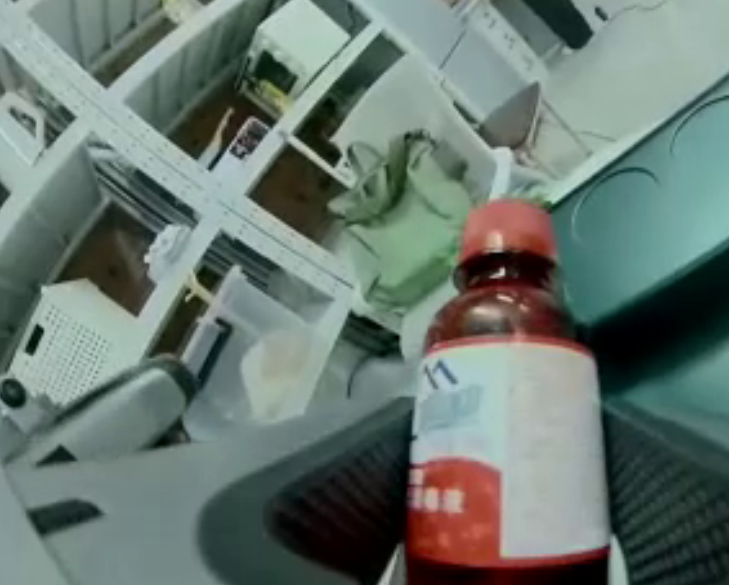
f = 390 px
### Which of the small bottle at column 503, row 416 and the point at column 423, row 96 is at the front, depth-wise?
small bottle at column 503, row 416

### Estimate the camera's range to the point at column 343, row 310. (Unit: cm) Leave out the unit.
117.7

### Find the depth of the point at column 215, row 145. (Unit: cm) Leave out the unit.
125.1

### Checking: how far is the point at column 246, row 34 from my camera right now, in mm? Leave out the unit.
1500

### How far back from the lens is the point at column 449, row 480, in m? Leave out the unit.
0.089

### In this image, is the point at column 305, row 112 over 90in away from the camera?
nope

